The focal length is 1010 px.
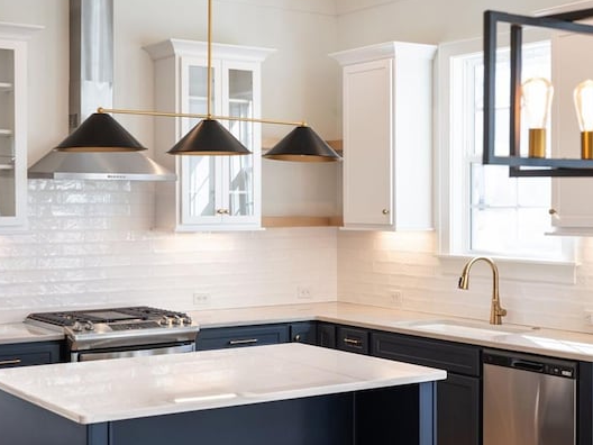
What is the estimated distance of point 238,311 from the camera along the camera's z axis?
6507 mm

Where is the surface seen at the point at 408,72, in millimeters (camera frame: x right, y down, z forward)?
(692, -928, 6222)

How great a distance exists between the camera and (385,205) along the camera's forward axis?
6255mm

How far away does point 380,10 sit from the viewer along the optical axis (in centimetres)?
678

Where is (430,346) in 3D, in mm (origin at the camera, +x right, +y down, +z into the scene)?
(732, 676, 5468)

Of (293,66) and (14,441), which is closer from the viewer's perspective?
(14,441)

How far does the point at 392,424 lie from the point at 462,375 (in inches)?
47.7

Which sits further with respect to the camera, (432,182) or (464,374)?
(432,182)

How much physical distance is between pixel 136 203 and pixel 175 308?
727 mm

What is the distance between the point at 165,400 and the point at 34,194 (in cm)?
287

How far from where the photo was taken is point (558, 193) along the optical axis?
507cm

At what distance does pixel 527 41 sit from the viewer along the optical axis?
5632mm

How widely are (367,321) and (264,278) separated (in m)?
1.14

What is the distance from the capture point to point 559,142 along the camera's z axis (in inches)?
198

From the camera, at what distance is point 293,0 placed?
6996 mm

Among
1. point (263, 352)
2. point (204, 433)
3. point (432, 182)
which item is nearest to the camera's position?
point (204, 433)

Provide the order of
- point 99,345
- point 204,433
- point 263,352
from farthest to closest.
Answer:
point 99,345 → point 263,352 → point 204,433

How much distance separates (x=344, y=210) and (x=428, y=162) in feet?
2.13

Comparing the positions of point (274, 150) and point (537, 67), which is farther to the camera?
point (537, 67)

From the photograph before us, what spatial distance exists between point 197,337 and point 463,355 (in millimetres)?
1601

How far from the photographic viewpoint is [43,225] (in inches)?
235

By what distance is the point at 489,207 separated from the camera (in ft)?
20.0

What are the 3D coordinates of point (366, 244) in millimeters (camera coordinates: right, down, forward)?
(486, 152, 6954)
